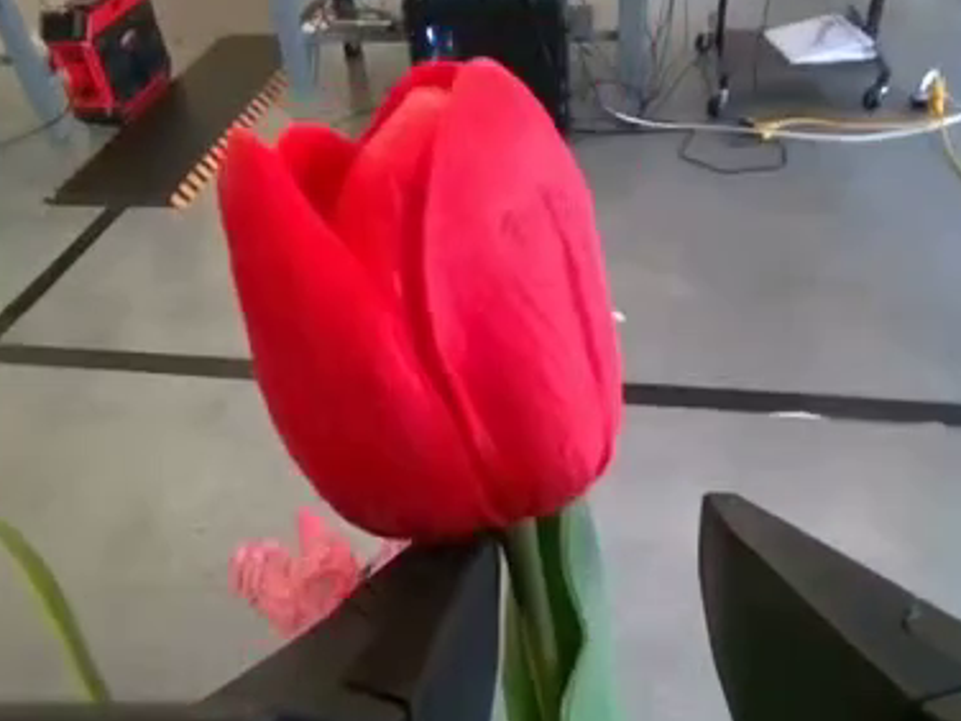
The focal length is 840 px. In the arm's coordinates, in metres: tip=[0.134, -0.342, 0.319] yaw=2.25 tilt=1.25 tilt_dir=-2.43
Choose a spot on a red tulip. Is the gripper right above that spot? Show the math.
Red tulip: pixel (425, 305)
Going straight down, the gripper lands at: (592, 542)
Gap right in the picture: about -0.016 m
Gap up in the picture: about -0.001 m
Picture right, in the arm's axes = (cos(yaw), sin(yaw)) = (cos(2.25), sin(2.25)) = (-0.628, 0.778)
Picture up, in the arm's axes = (-sin(yaw), cos(yaw)) = (-0.778, -0.628)
Move = gap right * picture right + gap up * picture up = -0.016 * (-0.628, 0.778) + (-0.001) * (-0.778, -0.628) = (0.011, -0.012) m
Goal = tip + move = (0.134, -0.342) + (0.011, -0.012) = (0.145, -0.354) m
Length of the move = sqrt(0.011^2 + (-0.012)^2) = 0.016 m
Lined up (within 0.02 m)? 0.016 < 0.02, so yes
